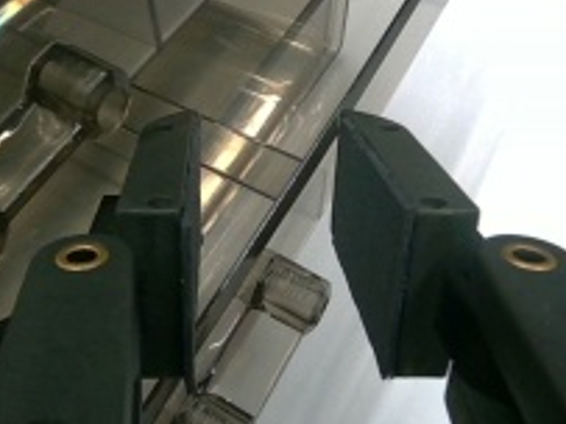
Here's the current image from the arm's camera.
Question: Find the real distance, not the image one, between the point at (179, 350) and the point at (68, 121). In centimetres, please.
Answer: 3.4

Question: Give the depth of the point at (26, 62) relative to the camera. In centimetres, please.
Answer: 7.4

Question: How far is the point at (179, 350) from me, looking through this camera in centimetres?
Answer: 8.0

Question: which one is more distant the point at (68, 121) or the point at (508, 126)
Answer: point at (508, 126)

